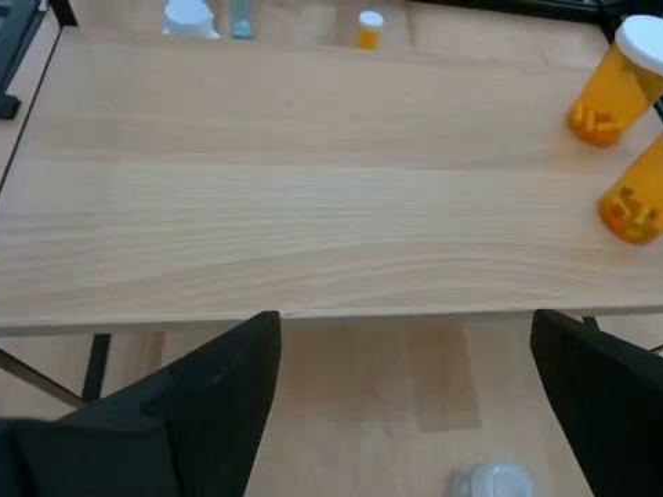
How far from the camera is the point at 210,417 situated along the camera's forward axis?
0.07 metres

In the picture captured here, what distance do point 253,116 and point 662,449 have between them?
240mm

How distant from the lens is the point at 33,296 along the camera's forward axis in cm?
19.2

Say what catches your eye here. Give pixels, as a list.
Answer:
- white-capped bottle (492, 485)

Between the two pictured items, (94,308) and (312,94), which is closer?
(94,308)

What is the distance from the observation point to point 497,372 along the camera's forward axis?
346mm

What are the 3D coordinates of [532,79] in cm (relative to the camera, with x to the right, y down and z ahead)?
(14.1, -11.9, 30.4)

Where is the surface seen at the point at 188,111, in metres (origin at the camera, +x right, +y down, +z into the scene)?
(-0.079, -0.077, 0.255)

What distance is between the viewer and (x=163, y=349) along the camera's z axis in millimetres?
330

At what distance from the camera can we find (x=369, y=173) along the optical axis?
9.66 inches

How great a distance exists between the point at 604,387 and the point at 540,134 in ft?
0.78

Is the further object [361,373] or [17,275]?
[361,373]

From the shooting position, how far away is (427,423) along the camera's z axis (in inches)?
12.63

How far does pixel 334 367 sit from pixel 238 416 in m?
0.26

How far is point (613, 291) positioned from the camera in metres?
0.22

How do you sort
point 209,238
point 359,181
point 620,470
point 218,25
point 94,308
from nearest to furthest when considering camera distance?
point 620,470 → point 94,308 → point 209,238 → point 359,181 → point 218,25

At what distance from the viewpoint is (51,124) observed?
240mm

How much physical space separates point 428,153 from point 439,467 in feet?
0.70
